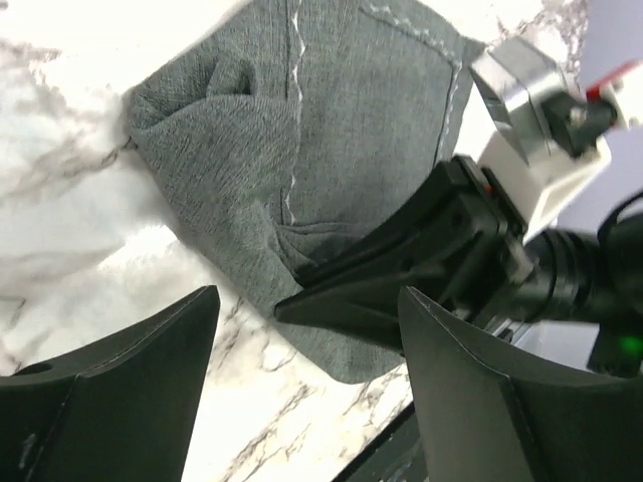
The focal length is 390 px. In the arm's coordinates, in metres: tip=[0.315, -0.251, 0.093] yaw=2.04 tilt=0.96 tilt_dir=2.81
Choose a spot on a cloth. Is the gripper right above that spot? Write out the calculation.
Cloth: at (284, 136)
Spot straight below the gripper: (215, 259)
Offset right in the image ≈ 0.029 m
Offset up in the image ≈ 0.058 m
Image right, in the arm's axes = (cos(yaw), sin(yaw)) = (cos(2.04), sin(2.04)) = (-0.452, 0.892)
Image up, in the arm's axes = (-sin(yaw), cos(yaw)) = (-0.892, -0.452)
Move = offset right × image right + offset up × image up = 0.029 × (-0.452, 0.892) + 0.058 × (-0.892, -0.452) = (-0.065, 0.000) m
New position = tip + move = (0.315, -0.251) + (-0.065, 0.000) = (0.250, -0.251) m
Length of the move = √((-0.065)² + 0.000²) = 0.065 m
Lined up (within 0.02 m)? 0.065 ≥ 0.02, so no
